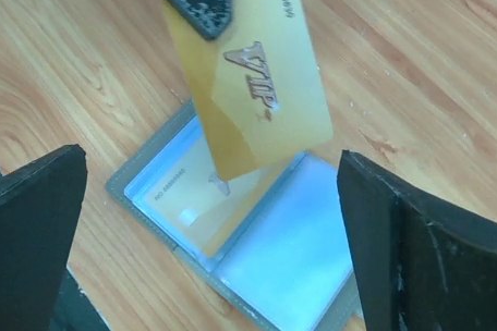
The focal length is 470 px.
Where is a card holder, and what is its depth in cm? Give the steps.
Location: (251, 229)
Edges: (206, 280), (318, 157)
Size in the image = sqrt((318 - 206)^2 + (280 - 157)^2) = 166 px
True size ≈ 10.2 cm
Distance = focal length * true size / size in the image = 470 * 10.2 / 166 = 28.9 cm
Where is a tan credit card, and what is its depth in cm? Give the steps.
Location: (251, 69)
Edges: (187, 81), (311, 42)
Size in the image = sqrt((311 - 187)^2 + (81 - 42)^2) = 130 px
True size ≈ 5.2 cm
Distance = focal length * true size / size in the image = 470 * 5.2 / 130 = 18.8 cm
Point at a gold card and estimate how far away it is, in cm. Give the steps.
Location: (203, 203)
Edges: (184, 155), (250, 211)
Size in the image = sqrt((250 - 184)^2 + (211 - 155)^2) = 87 px
True size ≈ 5.3 cm
Distance = focal length * true size / size in the image = 470 * 5.3 / 87 = 28.6 cm
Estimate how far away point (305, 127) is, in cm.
19.3
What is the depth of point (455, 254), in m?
0.071
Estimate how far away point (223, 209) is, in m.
0.280
